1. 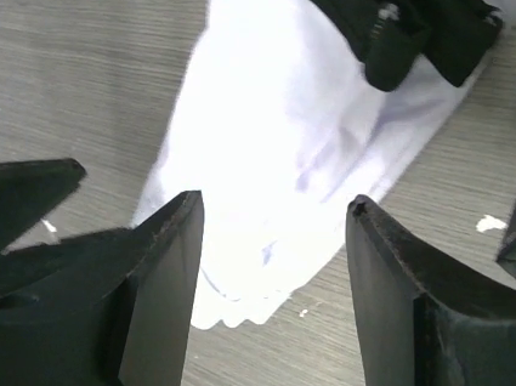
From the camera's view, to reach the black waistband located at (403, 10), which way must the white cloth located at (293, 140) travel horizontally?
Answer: Right
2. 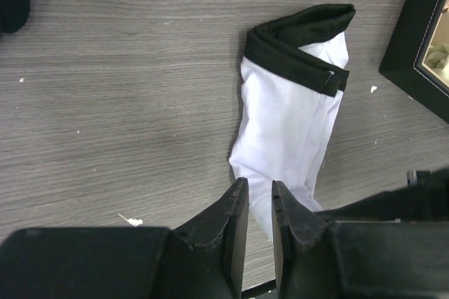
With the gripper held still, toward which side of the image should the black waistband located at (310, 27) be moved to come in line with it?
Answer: Left
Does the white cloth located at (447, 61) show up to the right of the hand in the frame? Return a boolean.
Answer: True
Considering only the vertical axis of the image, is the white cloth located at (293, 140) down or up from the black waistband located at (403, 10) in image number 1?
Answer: Down
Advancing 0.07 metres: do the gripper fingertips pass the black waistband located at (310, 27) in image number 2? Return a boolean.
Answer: False
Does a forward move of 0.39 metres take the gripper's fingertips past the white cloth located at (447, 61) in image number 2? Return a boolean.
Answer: True
